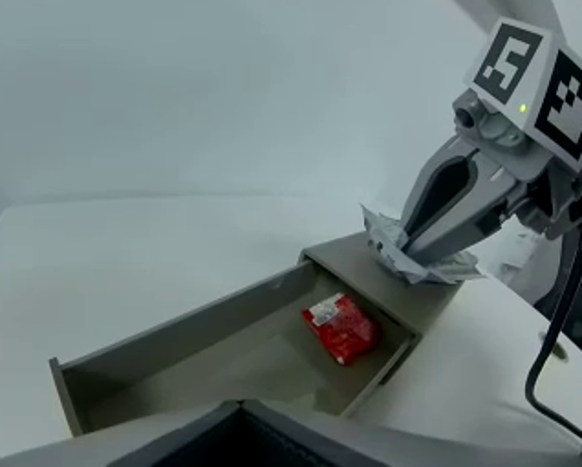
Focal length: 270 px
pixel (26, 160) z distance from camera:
29 cm
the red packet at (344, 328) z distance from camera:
23 cm
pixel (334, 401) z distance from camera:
18 cm
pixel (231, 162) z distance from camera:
48 cm
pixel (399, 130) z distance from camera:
68 cm
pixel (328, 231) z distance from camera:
47 cm
